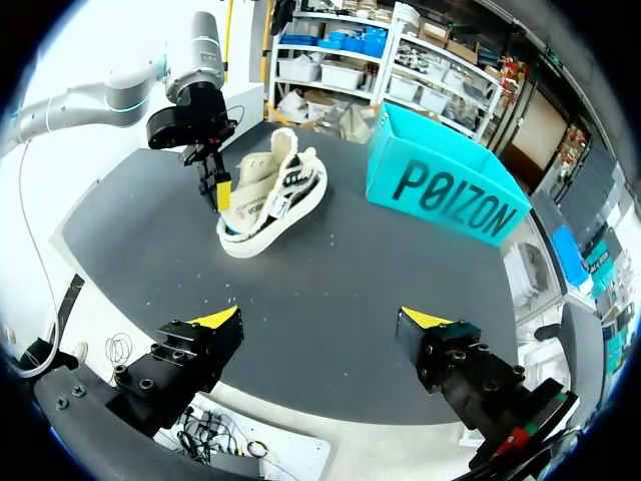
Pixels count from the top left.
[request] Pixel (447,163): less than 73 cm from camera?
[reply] yes
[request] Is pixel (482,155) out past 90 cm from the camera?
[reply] no
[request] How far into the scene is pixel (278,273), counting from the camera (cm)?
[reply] 30 cm
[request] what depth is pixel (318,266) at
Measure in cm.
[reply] 32 cm
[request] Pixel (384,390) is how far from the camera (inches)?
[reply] 9 in
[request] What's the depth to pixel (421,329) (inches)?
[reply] 3 in
